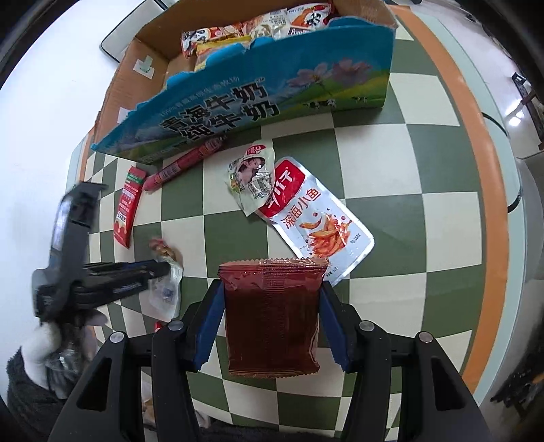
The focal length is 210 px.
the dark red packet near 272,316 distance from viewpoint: 112 mm
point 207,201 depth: 237 mm
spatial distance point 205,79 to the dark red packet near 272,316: 169 mm
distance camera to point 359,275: 180 mm
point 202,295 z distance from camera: 240 mm
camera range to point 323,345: 190 mm
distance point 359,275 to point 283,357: 109 mm
